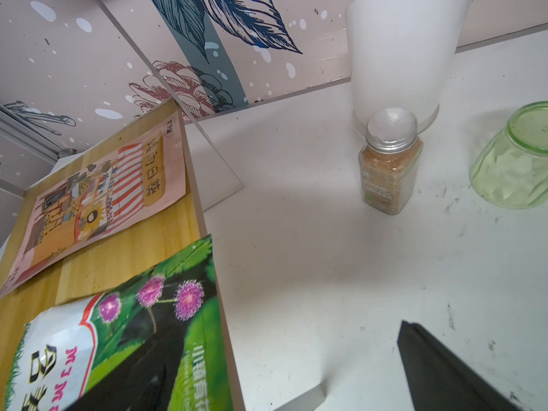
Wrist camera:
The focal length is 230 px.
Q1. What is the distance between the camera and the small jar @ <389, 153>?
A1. ~20.6cm

